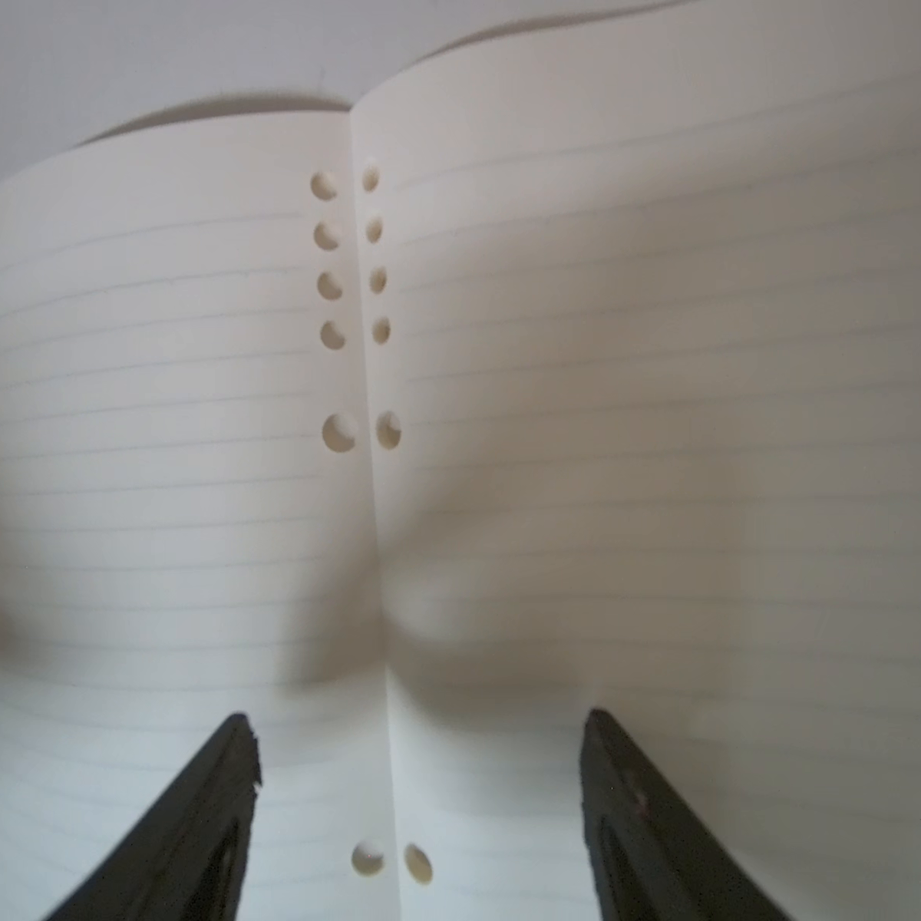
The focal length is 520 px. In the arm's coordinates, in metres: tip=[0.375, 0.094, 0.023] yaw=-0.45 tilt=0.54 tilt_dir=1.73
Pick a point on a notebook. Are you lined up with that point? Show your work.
Notebook: at (599, 375)
Going straight down, the gripper lands at: (430, 701)
Gap right in the image ≈ 0.033 m
Gap up in the image ≈ 0.065 m
Image right, in the arm's axes = (cos(yaw), sin(yaw)) = (cos(-0.45), sin(-0.45)) = (0.900, -0.435)
Image up, in the arm's axes = (-sin(yaw), cos(yaw)) = (0.435, 0.900)
Move = gap right · image right + gap up · image up = 0.033 · (0.900, -0.435) + 0.065 · (0.435, 0.900) = (0.058, 0.044) m
New position = tip + move = (0.375, 0.094) + (0.058, 0.044) = (0.433, 0.138) m
Length of the move = √(0.058² + 0.044²) = 0.073 m
Lined up (within 0.02 m)? 0.073 ≥ 0.02, so no
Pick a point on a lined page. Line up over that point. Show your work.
Lined page: at (159, 513)
Going straight down, the gripper lands at: (430, 701)
Gap right in the image ≈ -0.070 m
Gap up in the image ≈ 0.036 m
Image right, in the arm's axes = (cos(yaw), sin(yaw)) = (cos(-0.45), sin(-0.45)) = (0.900, -0.435)
Image up, in the arm's axes = (-sin(yaw), cos(yaw)) = (0.435, 0.900)
Move = gap right · image right + gap up · image up = -0.070 · (0.900, -0.435) + 0.036 · (0.435, 0.900) = (-0.047, 0.063) m
New position = tip + move = (0.375, 0.094) + (-0.047, 0.063) = (0.328, 0.157) m
Length of the move = √((-0.047)² + 0.063²) = 0.079 m
Already lined up (within 0.02 m)? 0.079 ≥ 0.02, so no
